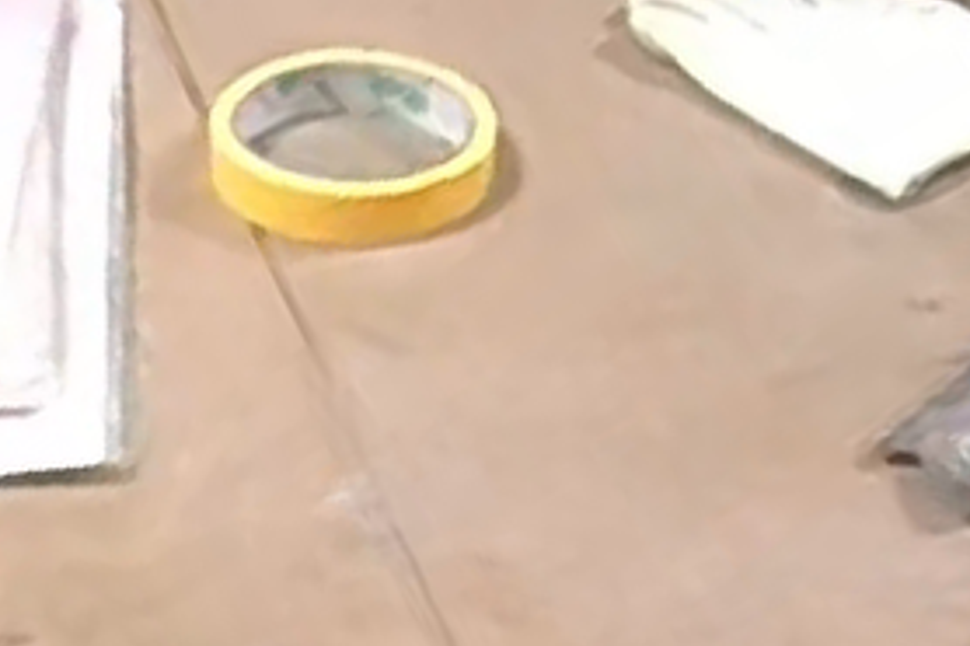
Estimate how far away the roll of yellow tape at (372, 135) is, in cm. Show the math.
Opposite edges: (206, 146), (501, 146)
True size: about 9.8 cm
Apparent size = 501 - 206 = 295 px
Focal length: about 2210 px
Depth = focal length * true size / apparent size = 2210 * 9.8 / 295 = 73.4 cm
